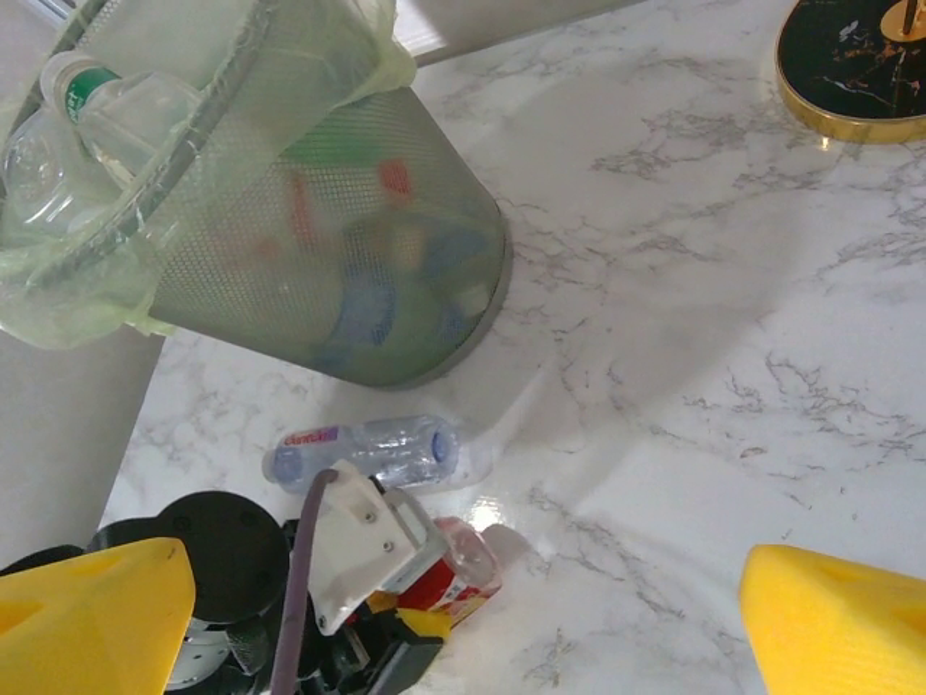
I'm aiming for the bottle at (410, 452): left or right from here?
left
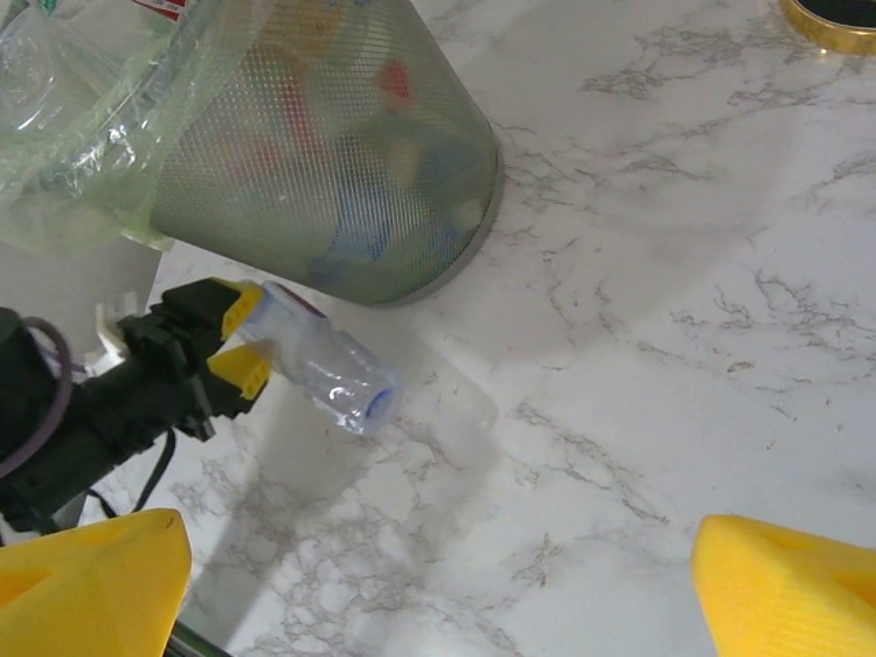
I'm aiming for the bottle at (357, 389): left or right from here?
left
